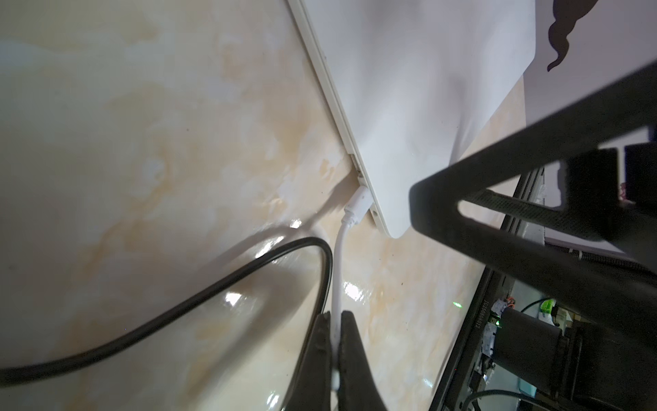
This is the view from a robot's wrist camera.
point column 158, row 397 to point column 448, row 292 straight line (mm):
224
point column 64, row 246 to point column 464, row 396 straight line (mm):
344
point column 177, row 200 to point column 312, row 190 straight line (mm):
51
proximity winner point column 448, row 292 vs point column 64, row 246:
point column 64, row 246
